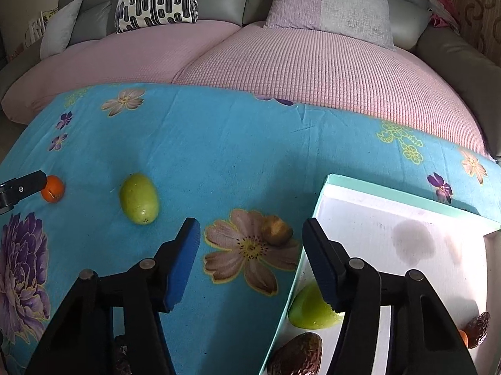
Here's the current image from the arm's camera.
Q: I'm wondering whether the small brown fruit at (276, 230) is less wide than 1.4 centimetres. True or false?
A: False.
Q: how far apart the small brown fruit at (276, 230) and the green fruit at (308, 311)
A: 69 millimetres.
